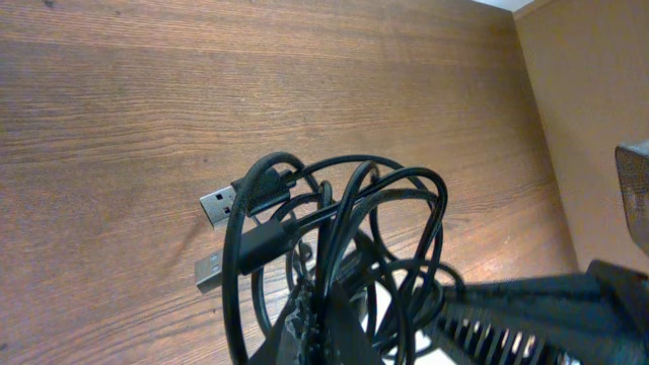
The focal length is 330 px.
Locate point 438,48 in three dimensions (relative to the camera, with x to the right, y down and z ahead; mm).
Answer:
(202, -240, 583)

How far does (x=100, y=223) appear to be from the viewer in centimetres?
27.1

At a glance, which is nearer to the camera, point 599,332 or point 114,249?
point 599,332

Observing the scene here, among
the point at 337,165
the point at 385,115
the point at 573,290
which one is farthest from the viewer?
the point at 385,115

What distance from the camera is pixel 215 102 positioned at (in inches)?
13.50

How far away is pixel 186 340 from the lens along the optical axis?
0.957ft

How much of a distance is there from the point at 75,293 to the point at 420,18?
1.986 feet

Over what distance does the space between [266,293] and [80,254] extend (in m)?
0.165

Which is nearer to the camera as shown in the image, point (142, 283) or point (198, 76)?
point (142, 283)

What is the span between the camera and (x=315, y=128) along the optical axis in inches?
16.06

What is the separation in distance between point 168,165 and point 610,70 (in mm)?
818

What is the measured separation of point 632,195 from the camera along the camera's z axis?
0.427 feet

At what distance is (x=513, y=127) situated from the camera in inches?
27.01

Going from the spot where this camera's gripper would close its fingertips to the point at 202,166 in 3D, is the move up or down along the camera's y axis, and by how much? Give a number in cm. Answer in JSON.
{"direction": "up", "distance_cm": 5.0}

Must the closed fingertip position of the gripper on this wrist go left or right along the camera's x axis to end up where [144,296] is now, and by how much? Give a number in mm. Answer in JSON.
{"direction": "left", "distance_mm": 154}

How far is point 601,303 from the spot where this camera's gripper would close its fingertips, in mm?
110

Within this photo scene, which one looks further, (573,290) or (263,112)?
(263,112)

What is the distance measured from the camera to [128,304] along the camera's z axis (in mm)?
272

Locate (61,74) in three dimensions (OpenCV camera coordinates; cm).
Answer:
(-22.2, -9.1, 27.4)

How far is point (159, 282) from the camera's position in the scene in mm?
288

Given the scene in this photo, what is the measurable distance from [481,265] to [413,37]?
398 millimetres

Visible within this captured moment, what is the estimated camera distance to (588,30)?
26.26 inches

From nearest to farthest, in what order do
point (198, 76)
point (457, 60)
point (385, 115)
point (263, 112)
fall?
point (198, 76) < point (263, 112) < point (385, 115) < point (457, 60)

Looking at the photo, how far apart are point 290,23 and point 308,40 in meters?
0.030

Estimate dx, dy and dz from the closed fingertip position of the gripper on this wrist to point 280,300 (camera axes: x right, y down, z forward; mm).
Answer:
(-46, 90, 250)

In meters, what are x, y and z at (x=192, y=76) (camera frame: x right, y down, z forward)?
(-0.136, -0.109, 0.334)

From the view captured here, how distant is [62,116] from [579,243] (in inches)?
36.84
